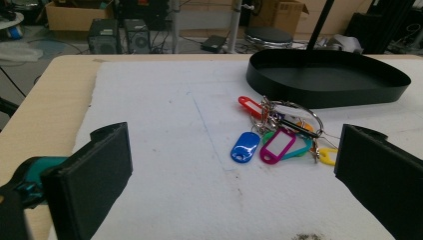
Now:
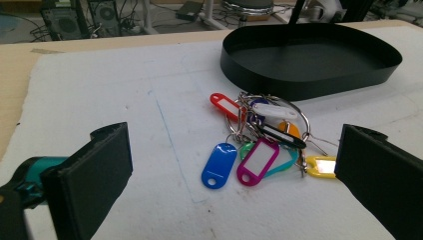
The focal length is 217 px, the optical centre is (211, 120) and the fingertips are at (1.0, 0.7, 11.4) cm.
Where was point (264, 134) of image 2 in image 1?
[283, 125]
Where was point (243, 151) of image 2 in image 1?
[265, 138]
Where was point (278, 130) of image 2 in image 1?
[295, 125]
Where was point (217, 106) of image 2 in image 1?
[244, 105]
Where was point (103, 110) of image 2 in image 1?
[152, 102]
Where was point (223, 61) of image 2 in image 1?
[249, 74]
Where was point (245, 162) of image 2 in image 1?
[267, 145]
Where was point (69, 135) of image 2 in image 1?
[128, 117]
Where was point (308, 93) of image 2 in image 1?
[323, 103]
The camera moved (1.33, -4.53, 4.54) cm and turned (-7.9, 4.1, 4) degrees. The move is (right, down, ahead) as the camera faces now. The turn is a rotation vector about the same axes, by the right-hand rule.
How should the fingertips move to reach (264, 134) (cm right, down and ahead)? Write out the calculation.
Match in image 1: (283, 125)
Lens distortion: small
Corrected for the turn = (283, 125) rotated by (7.9, -4.1, -4) degrees = (266, 91)
Parallax in y = 91 - 134 = -43 px
Pixels from centre = 91 - 120 = -29 px
Depth = (focal length · move down - pixels from centre · move ahead) / parallax = (217 · (-4.53) - (-29) · 4.54) / (-43) = (-983.01 - (-131.66)) / (-43) = -851.35 / (-43) = 19.8 cm
Right of the camera = (x - centre x) · depth / focal length = (264 - 211) · 19.8 / 217 = 4.8 cm
Down from the camera = (y - centre y) · depth / focal length = (134 - 120) · 19.8 / 217 = 1.3 cm
Offset = (right, down, depth) - fingertips = (4.8, 1.3, 19.8) - (1.0, 0.7, 11.4) = (3.8, 0.6, 8.4) cm
Would closing now pinch that exact spot? no
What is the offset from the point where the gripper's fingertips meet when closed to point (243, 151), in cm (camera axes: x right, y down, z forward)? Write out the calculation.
Match in image 1: (265, 138)
Lens distortion: small
Corrected for the turn = (265, 138) rotated by (7.9, -4.1, -4) degrees = (249, 105)
Parallax in y = 105 - 151 = -46 px
Pixels from centre = 105 - 120 = -15 px
Depth = (focal length · move down - pixels from centre · move ahead) / parallax = (217 · (-4.53) - (-15) · 4.54) / (-46) = (-983.01 - (-68.1)) / (-46) = -914.91 / (-46) = 19.9 cm
Right of the camera = (x - centre x) · depth / focal length = (243 - 211) · 19.9 / 217 = 2.9 cm
Down from the camera = (y - centre y) · depth / focal length = (151 - 120) · 19.9 / 217 = 2.8 cm
Offset = (right, down, depth) - fingertips = (2.9, 2.8, 19.9) - (1.0, 0.7, 11.4) = (1.9, 2.1, 8.5) cm
Would closing now pinch that exact spot? no
